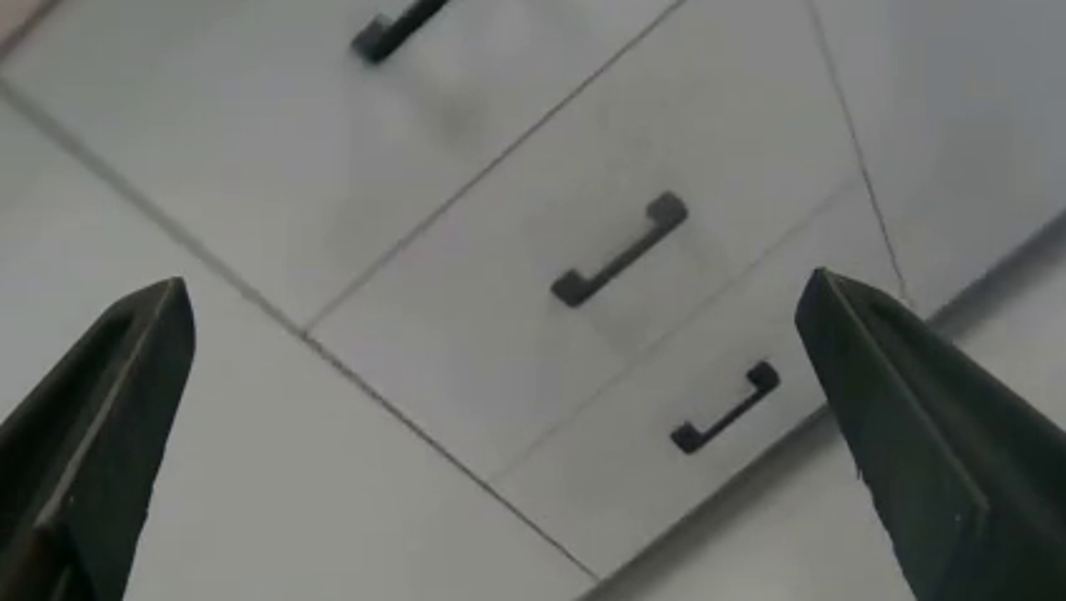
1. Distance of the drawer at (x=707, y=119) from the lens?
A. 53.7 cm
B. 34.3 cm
A
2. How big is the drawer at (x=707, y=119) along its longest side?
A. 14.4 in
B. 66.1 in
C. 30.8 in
A
